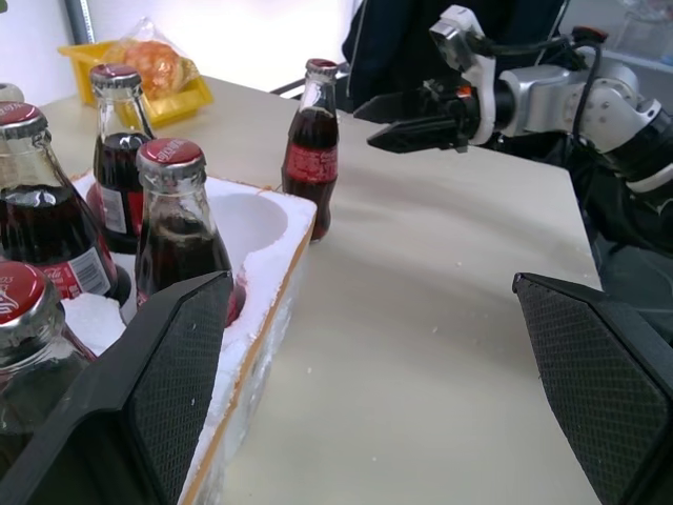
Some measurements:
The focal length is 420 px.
The camera's distance to point [52, 31] comes out to 84 centimeters.
The estimated depth of point [453, 21] from the camera is 35 centimeters.
Of point [84, 205] and point [555, 408], the more distant from the viewpoint is point [84, 205].
The camera is separated from point [490, 73] by 36 centimeters.
